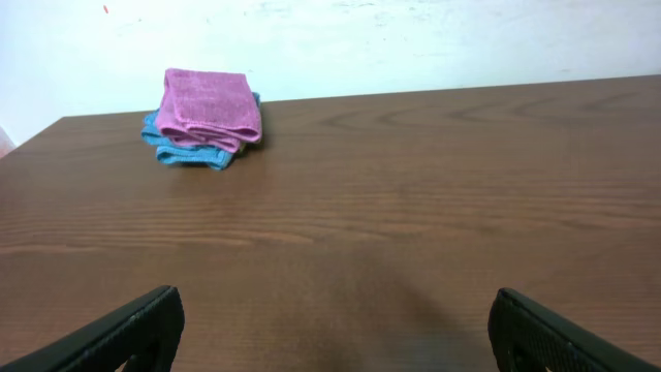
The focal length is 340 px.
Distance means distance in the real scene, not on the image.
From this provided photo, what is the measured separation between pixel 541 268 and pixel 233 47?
1.871 feet

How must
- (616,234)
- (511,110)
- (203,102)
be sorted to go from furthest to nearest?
(511,110) → (203,102) → (616,234)

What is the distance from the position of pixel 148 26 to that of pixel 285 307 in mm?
556

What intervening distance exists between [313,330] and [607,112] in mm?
524

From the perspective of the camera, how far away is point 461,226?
32.8 centimetres

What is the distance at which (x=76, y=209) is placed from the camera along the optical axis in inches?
15.81

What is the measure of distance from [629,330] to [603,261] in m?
0.063

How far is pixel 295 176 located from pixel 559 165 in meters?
0.314

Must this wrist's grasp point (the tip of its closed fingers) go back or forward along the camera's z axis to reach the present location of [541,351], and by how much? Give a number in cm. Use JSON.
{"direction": "back", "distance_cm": 2.3}

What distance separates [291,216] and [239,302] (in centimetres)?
10.9

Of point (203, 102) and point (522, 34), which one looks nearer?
point (203, 102)

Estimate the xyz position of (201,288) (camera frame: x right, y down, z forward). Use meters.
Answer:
(-0.115, 0.089, 0.294)

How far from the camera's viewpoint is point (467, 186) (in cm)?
37.6

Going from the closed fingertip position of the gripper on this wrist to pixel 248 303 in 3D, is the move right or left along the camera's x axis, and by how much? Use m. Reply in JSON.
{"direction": "left", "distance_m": 0.070}

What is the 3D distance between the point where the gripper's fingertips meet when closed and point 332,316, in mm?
181

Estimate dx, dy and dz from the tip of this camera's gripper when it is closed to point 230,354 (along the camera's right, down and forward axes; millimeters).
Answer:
(-74, 90, 150)

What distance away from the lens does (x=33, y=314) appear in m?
0.286

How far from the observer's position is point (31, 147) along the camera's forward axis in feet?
1.789

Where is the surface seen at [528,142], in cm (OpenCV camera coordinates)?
(25.6, -5.9, 43.8)

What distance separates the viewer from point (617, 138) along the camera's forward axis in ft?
1.403

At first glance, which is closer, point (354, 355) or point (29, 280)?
point (354, 355)

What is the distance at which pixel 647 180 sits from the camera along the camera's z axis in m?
0.360

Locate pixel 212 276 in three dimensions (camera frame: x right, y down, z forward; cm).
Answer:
(-11.0, 8.1, 30.5)

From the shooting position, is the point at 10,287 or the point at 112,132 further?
the point at 112,132

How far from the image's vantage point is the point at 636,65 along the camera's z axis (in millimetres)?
587

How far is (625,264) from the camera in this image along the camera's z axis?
11.03 inches

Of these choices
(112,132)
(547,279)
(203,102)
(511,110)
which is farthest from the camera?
(112,132)
